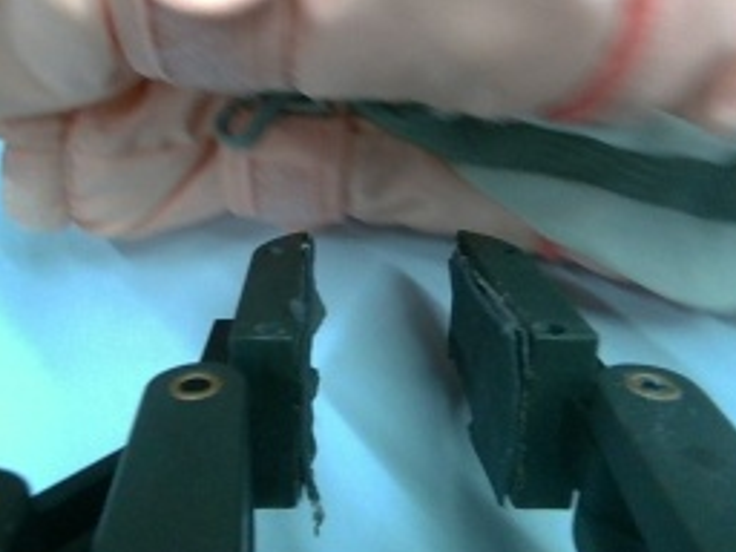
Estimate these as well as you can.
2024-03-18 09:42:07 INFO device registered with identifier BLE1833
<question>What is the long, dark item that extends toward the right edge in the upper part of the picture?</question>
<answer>It appears to be a dark green strap or band.</answer>
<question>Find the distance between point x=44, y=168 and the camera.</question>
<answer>Point x=44, y=168 sits about 0.111 metres away.</answer>
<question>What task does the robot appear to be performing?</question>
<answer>It appears to be approaching the soft, fabric-like items with its jaws open, possibly to grasp them.</answer>
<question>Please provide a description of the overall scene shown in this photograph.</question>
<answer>Two dark gripper jaws with worn inner pads extend from the bottom of the picture over a pale blue surface. Beyond them lie bunched, pinkish-beige items that appear to be made of fabric, with reddish lines and a dark green strap or band alongside. The image is somewhat blurry.</answer>
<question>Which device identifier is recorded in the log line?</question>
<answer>The recorded device identifier is BLE1833.</answer>
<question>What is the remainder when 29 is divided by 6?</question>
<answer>The remainder is 5.</answer>
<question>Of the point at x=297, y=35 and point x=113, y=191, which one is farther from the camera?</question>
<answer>I'd go with point x=113, y=191.</answer>
